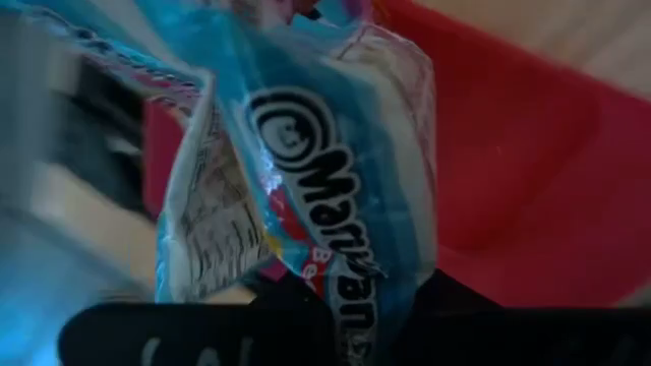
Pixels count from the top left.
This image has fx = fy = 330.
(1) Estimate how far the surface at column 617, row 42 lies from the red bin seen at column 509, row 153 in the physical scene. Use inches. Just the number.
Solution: 2.2
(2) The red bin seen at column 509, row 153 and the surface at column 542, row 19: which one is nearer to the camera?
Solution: surface at column 542, row 19
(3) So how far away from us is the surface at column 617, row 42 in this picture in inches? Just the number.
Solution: 5.0
